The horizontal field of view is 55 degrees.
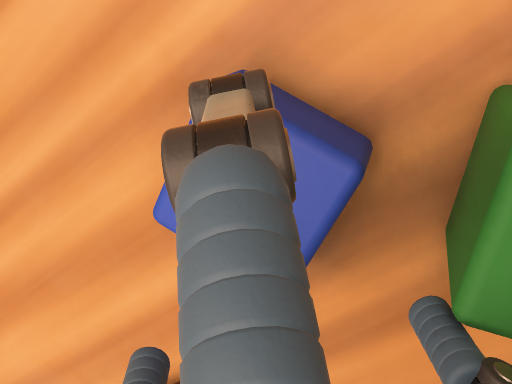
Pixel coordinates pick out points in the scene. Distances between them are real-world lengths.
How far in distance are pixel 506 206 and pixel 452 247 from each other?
50 mm

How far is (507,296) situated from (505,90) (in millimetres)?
77

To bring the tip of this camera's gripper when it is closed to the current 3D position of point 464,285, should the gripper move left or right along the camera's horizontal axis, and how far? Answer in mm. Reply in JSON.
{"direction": "right", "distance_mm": 61}

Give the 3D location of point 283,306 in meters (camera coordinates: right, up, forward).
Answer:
(0.003, -0.012, 0.051)

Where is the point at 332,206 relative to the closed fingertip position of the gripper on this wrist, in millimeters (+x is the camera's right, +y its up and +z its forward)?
(23, 24, 17)

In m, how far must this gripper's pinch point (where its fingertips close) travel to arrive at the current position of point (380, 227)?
0.081

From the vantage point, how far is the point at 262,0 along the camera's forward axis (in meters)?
0.214

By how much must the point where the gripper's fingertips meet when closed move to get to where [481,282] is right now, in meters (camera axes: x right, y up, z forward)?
(0.065, 0.001, -0.018)

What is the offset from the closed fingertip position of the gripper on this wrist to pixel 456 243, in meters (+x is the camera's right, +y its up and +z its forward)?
(0.069, 0.010, 0.012)

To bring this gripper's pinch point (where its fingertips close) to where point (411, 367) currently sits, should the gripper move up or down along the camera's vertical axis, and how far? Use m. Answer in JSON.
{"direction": "down", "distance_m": 0.062}

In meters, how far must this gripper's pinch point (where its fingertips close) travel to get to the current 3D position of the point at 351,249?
0.080

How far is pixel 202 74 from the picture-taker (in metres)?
0.234

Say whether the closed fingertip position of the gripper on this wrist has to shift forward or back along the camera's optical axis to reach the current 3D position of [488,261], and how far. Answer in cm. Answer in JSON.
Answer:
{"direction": "back", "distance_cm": 2.1}

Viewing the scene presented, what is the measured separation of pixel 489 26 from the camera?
0.627 ft

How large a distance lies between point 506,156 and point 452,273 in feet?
0.173

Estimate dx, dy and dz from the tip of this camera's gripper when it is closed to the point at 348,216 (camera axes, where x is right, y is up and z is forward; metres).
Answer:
(0.038, 0.018, 0.063)

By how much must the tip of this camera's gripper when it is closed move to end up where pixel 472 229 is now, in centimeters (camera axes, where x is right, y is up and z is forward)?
(6.6, 1.7, -0.9)

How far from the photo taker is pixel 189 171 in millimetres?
65

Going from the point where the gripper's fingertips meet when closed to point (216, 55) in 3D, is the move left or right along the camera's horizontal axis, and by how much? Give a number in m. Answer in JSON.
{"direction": "left", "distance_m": 0.025}

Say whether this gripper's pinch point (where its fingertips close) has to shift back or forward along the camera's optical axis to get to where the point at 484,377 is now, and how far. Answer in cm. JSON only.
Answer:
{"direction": "back", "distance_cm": 2.5}
